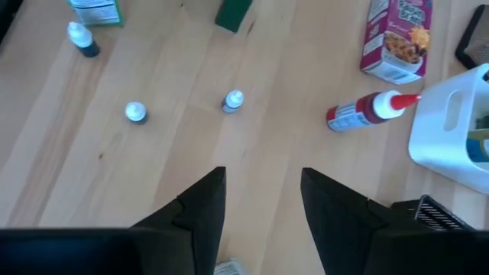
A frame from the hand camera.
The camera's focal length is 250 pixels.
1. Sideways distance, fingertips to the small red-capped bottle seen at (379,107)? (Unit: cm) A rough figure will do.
right 13
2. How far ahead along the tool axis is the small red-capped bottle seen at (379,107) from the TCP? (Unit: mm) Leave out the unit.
153
